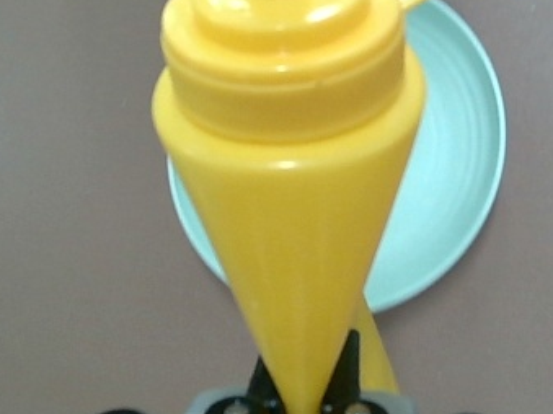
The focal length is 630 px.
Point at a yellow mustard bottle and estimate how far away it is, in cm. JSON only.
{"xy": [291, 90], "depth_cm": 8.3}
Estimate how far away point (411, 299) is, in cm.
35.3
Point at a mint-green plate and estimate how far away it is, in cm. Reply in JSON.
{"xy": [446, 196], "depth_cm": 35.2}
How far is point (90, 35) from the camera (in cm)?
44.2
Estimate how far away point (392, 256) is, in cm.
35.0
